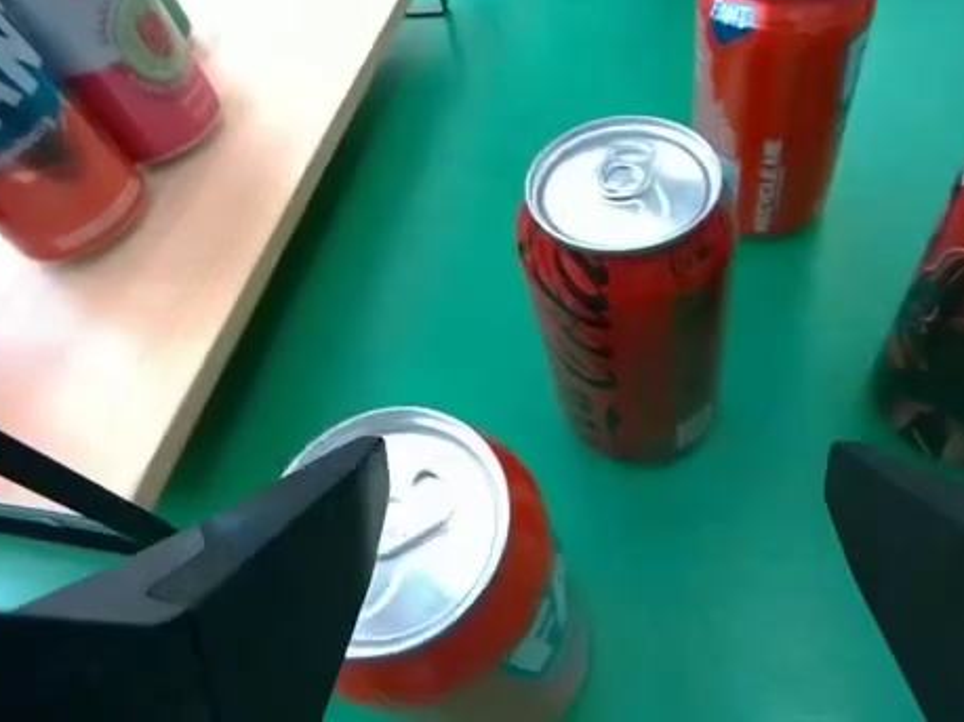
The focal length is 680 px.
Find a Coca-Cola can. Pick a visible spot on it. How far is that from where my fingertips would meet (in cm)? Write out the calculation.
Where the fingertips would meet: pixel (610, 468), depth ≈ 11.0 cm
Coca-Cola can: pixel (630, 281), depth ≈ 17.9 cm
Forward = object depth − fingertip depth = 17.9 − 11.0 = 6.9 cm
Right of the fingertips ≈ 1.2 cm
Down from the fingertips ≈ -3.7 cm
Straight-line distance = √(forward² + right² + down²) = √(6.9² + 1.2² + (-3.7)²) = 7.9 cm
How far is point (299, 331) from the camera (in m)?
0.337
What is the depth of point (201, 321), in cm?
28.8
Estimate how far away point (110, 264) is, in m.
0.316
